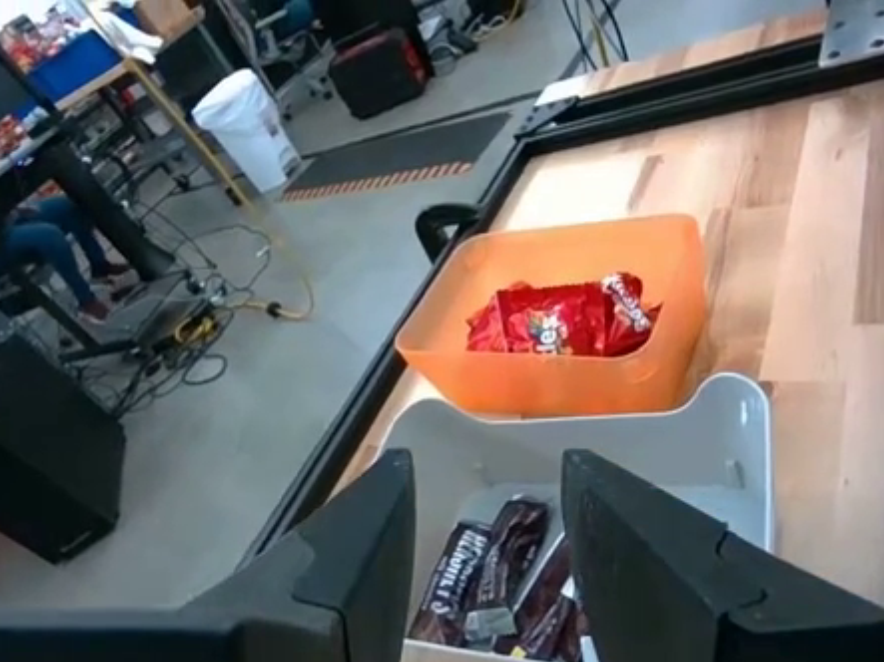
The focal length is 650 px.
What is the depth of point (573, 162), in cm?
66.2
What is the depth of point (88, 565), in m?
2.16
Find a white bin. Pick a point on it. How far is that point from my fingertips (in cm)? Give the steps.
Where the fingertips would meet: pixel (490, 476), depth ≈ 11.0 cm
White bin: pixel (236, 110), depth ≈ 375.3 cm
Ahead = object depth - fingertip depth = 375.3 - 11.0 = 364.3 cm
Right of the fingertips ≈ -114.2 cm
Down from the fingertips ≈ -149.2 cm
Distance = sqrt(ahead^2 + right^2 + down^2) = sqrt(364.3^2 + (-114.2)^2 + (-149.2)^2) = 409.9 cm
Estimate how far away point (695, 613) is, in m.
0.06
